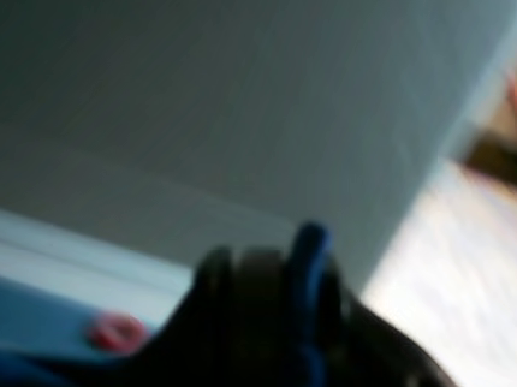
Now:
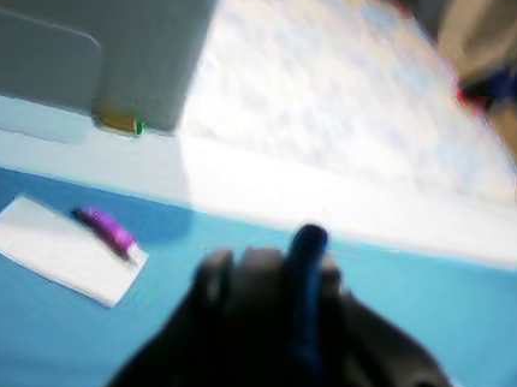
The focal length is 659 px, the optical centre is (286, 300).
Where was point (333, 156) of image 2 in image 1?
[507, 353]
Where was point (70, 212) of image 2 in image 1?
out of view
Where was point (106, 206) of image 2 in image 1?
hidden
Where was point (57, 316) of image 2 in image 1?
out of view
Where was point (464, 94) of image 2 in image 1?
out of view
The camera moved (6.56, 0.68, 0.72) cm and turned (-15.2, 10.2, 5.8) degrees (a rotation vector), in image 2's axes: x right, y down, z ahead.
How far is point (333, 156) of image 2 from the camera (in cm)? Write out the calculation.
Same point in image 1: (507, 353)
Lens distortion: small
Without the rotation = (507, 353) rotated by (15.2, -10.2, -5.8) degrees = (380, 162)
Disparity in x = 380 - 333 = 47 px
Pixels from centre = 380 - 286 = 94 px
Depth = (focal length * move right - pixels from centre * move ahead) / disparity = (659 * 6.56 - 94 * 0.72) / 47 = (4323.04 - 67.68) / 47 = 4255.36 / 47 = 90.5 cm
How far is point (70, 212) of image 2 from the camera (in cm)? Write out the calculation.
Same point in image 1: out of view, so can't triangulate
Depth by eye: about 63.4 cm
